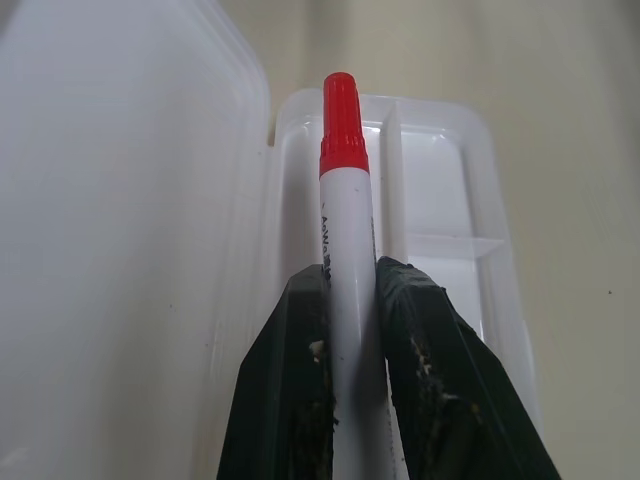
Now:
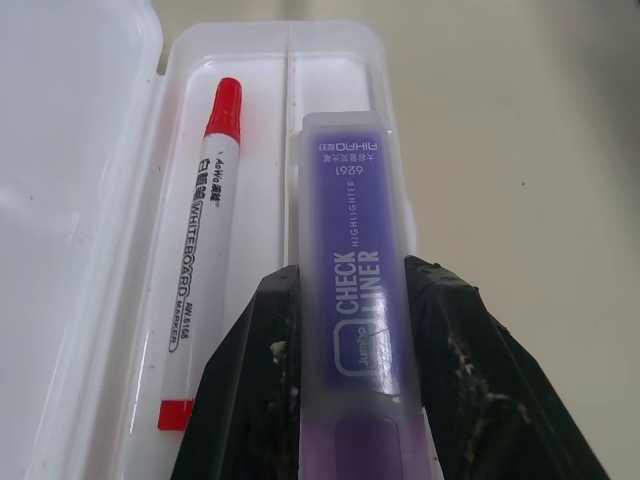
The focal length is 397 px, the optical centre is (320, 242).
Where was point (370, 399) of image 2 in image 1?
out of view
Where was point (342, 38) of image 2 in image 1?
[438, 110]
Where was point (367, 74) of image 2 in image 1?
[462, 153]
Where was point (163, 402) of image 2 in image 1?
out of view
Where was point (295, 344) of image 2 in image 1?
on the gripper
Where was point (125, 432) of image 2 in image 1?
out of view
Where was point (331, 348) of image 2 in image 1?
out of view
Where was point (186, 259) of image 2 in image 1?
hidden
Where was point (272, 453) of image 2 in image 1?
on the gripper
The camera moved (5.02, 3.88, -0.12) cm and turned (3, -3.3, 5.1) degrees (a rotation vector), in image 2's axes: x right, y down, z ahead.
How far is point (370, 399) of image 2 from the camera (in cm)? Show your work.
Same point in image 1: out of view, so can't triangulate
Depth: about 7.7 cm
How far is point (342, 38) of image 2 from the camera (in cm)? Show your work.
Same point in image 1: (438, 110)
Lens distortion: small
Without the rotation = (438, 110) rotated by (-3, 3.3, -5.1) degrees = (450, 120)
Parallax in x = 450 - 342 = 108 px
Pixels from centre = 450 - 320 = 130 px
Depth = (focal length * move right - pixels from centre * move ahead) / parallax = (397 * 5.02 - 130 * (-0.12)) / 108 = (1992.94 - (-15.6)) / 108 = 2008.54 / 108 = 18.6 cm
